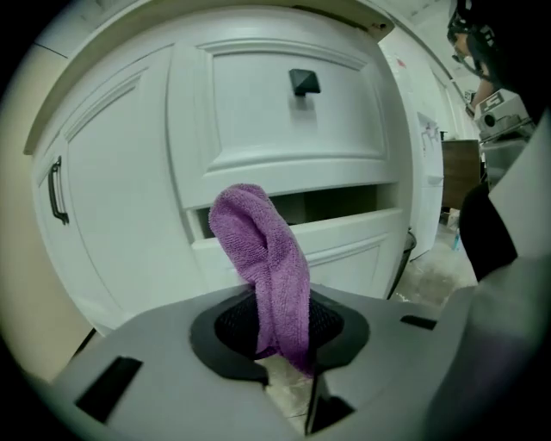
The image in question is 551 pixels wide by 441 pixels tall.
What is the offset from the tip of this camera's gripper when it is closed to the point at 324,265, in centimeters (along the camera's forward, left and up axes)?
(4.3, -5.3, -0.4)

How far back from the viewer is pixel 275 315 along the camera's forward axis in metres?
0.065

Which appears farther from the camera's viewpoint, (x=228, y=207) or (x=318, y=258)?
(x=318, y=258)

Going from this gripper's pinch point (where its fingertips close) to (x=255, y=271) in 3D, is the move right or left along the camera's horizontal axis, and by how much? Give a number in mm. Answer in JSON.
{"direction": "left", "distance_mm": 21}

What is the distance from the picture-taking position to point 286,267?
0.239ft

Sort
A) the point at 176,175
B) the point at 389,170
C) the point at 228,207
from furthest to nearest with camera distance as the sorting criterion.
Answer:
the point at 389,170 > the point at 176,175 > the point at 228,207

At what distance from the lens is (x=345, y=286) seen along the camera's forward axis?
0.569 feet

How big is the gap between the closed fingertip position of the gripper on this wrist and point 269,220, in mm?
62

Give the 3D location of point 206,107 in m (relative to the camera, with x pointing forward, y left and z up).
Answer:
(0.093, 0.067, 0.110)

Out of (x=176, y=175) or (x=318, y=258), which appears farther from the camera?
(x=318, y=258)

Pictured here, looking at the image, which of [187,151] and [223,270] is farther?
[223,270]

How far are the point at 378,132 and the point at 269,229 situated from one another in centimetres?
20.6

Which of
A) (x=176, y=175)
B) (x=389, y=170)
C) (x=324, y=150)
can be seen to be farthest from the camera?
(x=389, y=170)

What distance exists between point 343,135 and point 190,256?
222 mm

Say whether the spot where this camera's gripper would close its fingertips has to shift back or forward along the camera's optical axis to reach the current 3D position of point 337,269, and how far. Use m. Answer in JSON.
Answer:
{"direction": "forward", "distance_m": 0.050}

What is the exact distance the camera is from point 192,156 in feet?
0.339

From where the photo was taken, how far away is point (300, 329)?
6.3 centimetres

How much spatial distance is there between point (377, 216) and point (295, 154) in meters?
0.138

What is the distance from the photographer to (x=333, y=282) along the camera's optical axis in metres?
0.165

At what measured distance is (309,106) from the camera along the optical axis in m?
0.114

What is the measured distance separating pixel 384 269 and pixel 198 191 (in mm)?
302

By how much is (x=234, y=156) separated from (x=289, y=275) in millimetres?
108

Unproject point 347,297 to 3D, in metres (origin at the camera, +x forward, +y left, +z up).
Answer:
(0.061, -0.040, -0.043)

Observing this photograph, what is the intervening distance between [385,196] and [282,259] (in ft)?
0.754

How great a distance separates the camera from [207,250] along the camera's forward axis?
11.8cm

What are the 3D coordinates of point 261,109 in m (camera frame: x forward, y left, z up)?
(0.106, 0.014, 0.110)

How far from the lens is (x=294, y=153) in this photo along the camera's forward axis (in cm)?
11.9
